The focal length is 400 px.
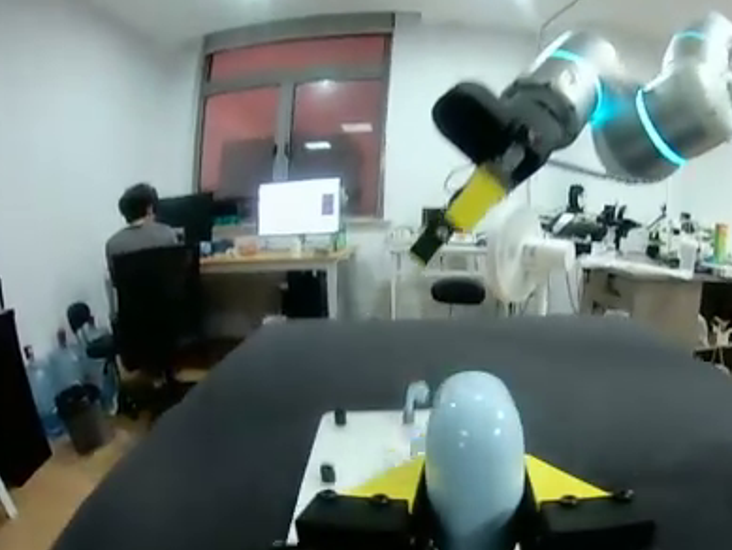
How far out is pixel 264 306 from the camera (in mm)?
2587

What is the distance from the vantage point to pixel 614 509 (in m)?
0.061

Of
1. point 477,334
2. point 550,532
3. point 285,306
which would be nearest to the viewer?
point 550,532

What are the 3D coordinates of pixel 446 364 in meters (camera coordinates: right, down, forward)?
(0.097, 0.109, 0.468)

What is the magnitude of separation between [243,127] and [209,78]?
2.041 feet

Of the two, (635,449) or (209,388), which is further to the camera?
(209,388)

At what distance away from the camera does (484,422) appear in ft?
0.284

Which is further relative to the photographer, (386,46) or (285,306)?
(386,46)

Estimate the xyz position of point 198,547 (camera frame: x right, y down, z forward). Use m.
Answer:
(-0.116, 0.157, 0.186)

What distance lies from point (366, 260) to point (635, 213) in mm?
2009

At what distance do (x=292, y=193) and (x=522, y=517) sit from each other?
2.538m

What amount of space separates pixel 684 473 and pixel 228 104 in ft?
11.470

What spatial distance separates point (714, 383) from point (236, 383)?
1.883ft

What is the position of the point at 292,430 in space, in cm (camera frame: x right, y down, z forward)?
(-7.1, 13.5, 33.3)

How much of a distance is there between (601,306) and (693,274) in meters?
0.476

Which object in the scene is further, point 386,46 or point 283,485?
point 386,46

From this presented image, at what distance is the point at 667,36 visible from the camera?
1.930 m

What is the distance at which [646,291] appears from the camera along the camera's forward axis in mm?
1298

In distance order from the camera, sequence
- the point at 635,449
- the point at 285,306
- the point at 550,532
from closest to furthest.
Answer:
the point at 550,532 < the point at 635,449 < the point at 285,306

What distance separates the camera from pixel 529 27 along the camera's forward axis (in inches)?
95.76

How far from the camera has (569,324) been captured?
592mm

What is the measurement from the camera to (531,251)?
3.748 feet

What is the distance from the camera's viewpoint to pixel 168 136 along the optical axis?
9.308 ft
